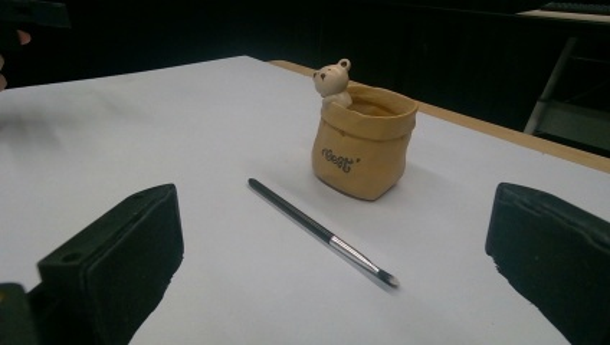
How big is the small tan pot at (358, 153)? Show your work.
Actual span: about 10.0 cm
Opposite edges: (350, 194), (375, 88)
Span in the image = sqrt((375 - 350)^2 + (194 - 88)^2) = 109 px
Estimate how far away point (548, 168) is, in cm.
33.5
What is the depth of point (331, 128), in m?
0.255
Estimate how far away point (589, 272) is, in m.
0.061
